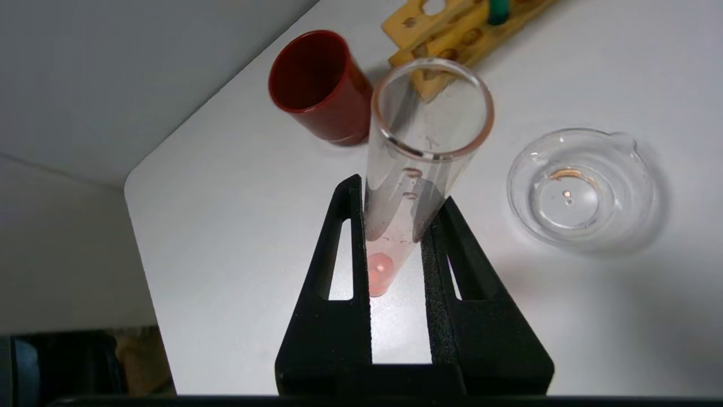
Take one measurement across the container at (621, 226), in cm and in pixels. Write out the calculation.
Actual size ≈ 9.9 cm
Opposite edges: (586, 128), (586, 251)
Size in the image = 251 − 128 = 123 px
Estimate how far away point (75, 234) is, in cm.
57.6
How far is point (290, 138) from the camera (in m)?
0.427
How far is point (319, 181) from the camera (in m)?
0.394
